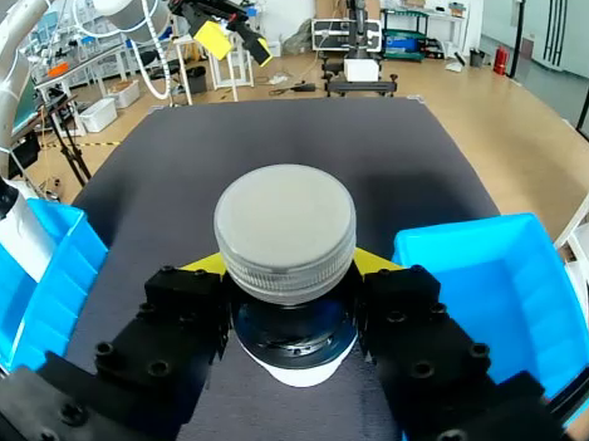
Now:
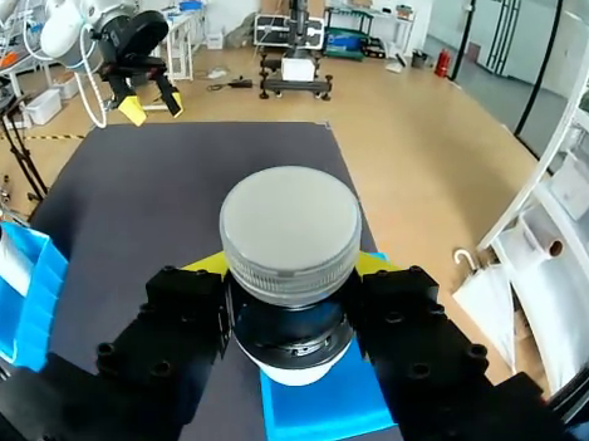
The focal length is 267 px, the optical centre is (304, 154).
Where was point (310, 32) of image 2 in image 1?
[369, 33]
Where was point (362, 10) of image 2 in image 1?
[416, 10]
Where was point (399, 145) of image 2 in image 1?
[470, 142]
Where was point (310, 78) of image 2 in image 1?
[375, 78]
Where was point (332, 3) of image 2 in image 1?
[386, 4]
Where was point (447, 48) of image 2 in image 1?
[502, 45]
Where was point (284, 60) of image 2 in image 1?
[347, 62]
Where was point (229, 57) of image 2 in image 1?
[288, 63]
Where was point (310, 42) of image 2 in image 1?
[370, 44]
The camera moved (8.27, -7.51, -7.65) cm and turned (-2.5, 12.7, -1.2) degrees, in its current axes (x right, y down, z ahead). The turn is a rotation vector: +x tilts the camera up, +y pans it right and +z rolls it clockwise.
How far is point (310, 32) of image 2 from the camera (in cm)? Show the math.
Same point in image 1: (369, 33)
Lens distortion: too large to triangulate
Depth ≈ 328.8 cm
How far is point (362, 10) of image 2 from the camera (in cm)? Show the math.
Same point in image 1: (416, 10)
Lens distortion: too large to triangulate
Depth ≈ 364.3 cm
